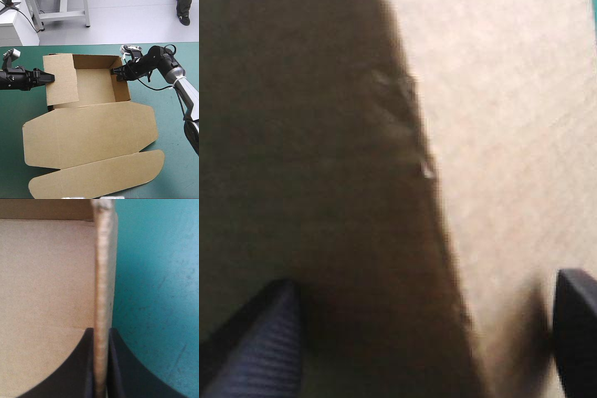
**Question:** how much deeper in the frame is the point at [555, 208] than the cardboard box near [346, 153]
Answer in millimeters. Just the number.
**Answer:** 39

**Question:** how much deeper in the frame is the point at [209, 175] than the point at [298, 45]
Answer in millimeters. Just the number.
**Answer:** 26

**Question:** how much deeper in the frame is the point at [536, 4] than the point at [470, 134]
Answer in millimeters. Just the number.
**Answer:** 33

**Question:** dist the point at [536, 4] to the cardboard box near [346, 153] in millimeters? Just the number.
**Answer:** 71

